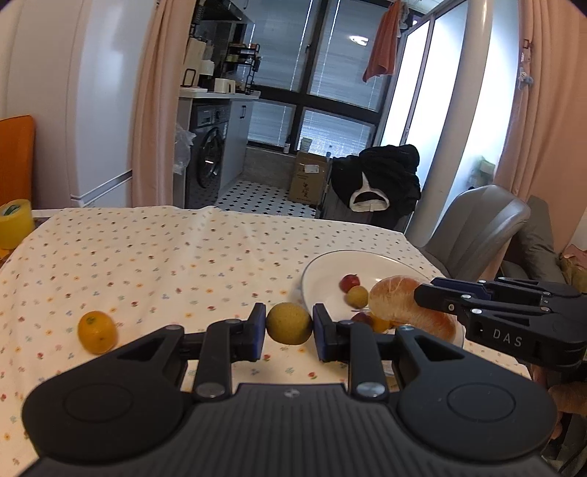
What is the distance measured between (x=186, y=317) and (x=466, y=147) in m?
1.31

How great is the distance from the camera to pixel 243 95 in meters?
2.00

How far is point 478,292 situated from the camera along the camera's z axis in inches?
7.20

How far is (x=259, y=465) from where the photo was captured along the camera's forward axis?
37 millimetres

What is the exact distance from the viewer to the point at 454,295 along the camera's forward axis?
0.17m

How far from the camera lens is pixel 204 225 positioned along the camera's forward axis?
42.4cm

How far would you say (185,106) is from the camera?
128.9 cm

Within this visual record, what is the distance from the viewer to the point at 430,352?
0.08m

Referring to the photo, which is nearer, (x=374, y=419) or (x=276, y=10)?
(x=374, y=419)

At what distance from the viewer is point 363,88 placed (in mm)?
2322

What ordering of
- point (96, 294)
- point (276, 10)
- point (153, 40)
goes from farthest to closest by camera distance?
1. point (276, 10)
2. point (153, 40)
3. point (96, 294)

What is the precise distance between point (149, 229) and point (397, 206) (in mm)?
1055

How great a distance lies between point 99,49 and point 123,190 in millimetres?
593

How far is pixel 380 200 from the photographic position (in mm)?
1167

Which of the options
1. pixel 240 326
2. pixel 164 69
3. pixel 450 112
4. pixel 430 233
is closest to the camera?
pixel 240 326

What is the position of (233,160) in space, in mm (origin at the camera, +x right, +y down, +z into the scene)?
(-526, -780, 2385)

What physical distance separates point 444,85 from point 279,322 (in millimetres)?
1694

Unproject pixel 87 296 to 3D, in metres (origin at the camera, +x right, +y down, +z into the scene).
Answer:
(-0.226, 0.057, 0.238)

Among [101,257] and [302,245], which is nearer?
[101,257]

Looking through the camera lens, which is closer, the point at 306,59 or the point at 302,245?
the point at 302,245

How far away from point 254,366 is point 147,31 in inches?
46.44

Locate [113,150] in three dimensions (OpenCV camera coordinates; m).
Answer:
(-0.668, -0.358, 0.829)

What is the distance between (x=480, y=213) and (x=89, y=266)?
128.8 cm
